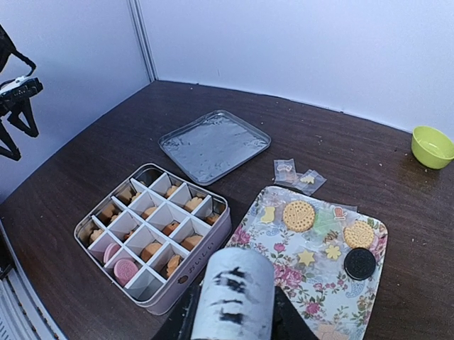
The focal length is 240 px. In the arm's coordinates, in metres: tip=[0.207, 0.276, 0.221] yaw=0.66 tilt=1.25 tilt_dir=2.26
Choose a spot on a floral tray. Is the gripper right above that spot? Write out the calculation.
Floral tray: at (335, 304)
Going straight down, the gripper lands at: (234, 296)
Gap right in the picture ~ 0.106 m
Gap up in the picture ~ 0.038 m, ignoring height (the point only appears below the landing spot because of the viewpoint)
Picture right, in the arm's axes = (cos(yaw), sin(yaw)) = (cos(0.66), sin(0.66)) = (0.790, 0.613)
Picture up, in the arm's axes = (-sin(yaw), cos(yaw)) = (-0.613, 0.790)
Move = gap right * picture right + gap up * picture up = 0.106 * (0.790, 0.613) + 0.038 * (-0.613, 0.790) = (0.060, 0.095) m
Target = tip + move = (0.207, 0.276) + (0.060, 0.095) = (0.267, 0.371) m
Distance to move = sqrt(0.060**2 + 0.095**2) = 0.112 m
Lined up (within 0.02 m)? 0.112 >= 0.02, so no
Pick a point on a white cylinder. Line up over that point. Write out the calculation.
White cylinder: at (237, 295)
Going straight down, the gripper lands at: (234, 296)
Gap right in the picture ~ 0.003 m
Gap up in the picture ~ -0.009 m
Picture right, in the arm's axes = (cos(yaw), sin(yaw)) = (cos(0.66), sin(0.66)) = (0.790, 0.613)
Picture up, in the arm's axes = (-sin(yaw), cos(yaw)) = (-0.613, 0.790)
Move = gap right * picture right + gap up * picture up = 0.003 * (0.790, 0.613) + (-0.009) * (-0.613, 0.790) = (0.008, -0.005) m
Target = tip + move = (0.207, 0.276) + (0.008, -0.005) = (0.215, 0.271) m
Distance to move = sqrt(0.008**2 + (-0.005)**2) = 0.009 m
Lined up to begin with (within 0.02 m)? 0.009 < 0.02, so yes
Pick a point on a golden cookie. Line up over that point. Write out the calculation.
Golden cookie: at (299, 215)
Going straight down, the gripper lands at: (234, 296)
Gap right in the picture ~ 0.078 m
Gap up in the picture ~ 0.170 m
Picture right, in the arm's axes = (cos(yaw), sin(yaw)) = (cos(0.66), sin(0.66)) = (0.790, 0.613)
Picture up, in the arm's axes = (-sin(yaw), cos(yaw)) = (-0.613, 0.790)
Move = gap right * picture right + gap up * picture up = 0.078 * (0.790, 0.613) + 0.170 * (-0.613, 0.790) = (-0.043, 0.182) m
Target = tip + move = (0.207, 0.276) + (-0.043, 0.182) = (0.164, 0.458) m
Distance to move = sqrt((-0.043)**2 + 0.182**2) = 0.187 m
Lined up to begin with (within 0.02 m)? 0.187 >= 0.02, so no
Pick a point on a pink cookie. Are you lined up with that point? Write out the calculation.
Pink cookie: at (112, 248)
Going straight down, the gripper lands at: (234, 296)
Gap right in the picture ~ -0.185 m
Gap up in the picture ~ 0.113 m
Picture right, in the arm's axes = (cos(yaw), sin(yaw)) = (cos(0.66), sin(0.66)) = (0.790, 0.613)
Picture up, in the arm's axes = (-sin(yaw), cos(yaw)) = (-0.613, 0.790)
Move = gap right * picture right + gap up * picture up = -0.185 * (0.790, 0.613) + 0.113 * (-0.613, 0.790) = (-0.215, -0.024) m
Target = tip + move = (0.207, 0.276) + (-0.215, -0.024) = (-0.008, 0.252) m
Distance to move = sqrt((-0.215)**2 + (-0.024)**2) = 0.216 m
Lined up (within 0.02 m)? 0.216 >= 0.02, so no
